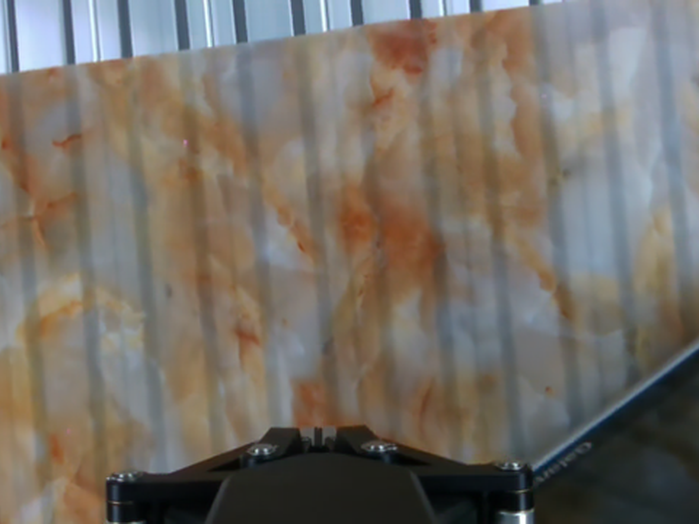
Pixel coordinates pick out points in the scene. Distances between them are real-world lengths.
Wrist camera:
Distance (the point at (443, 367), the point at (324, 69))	8.6 inches.
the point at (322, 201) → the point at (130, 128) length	5.6 inches.
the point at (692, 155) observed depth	17.6 inches.
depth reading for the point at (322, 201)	17.6 inches.
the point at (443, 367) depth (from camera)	17.5 inches.
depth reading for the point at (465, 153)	17.6 inches.
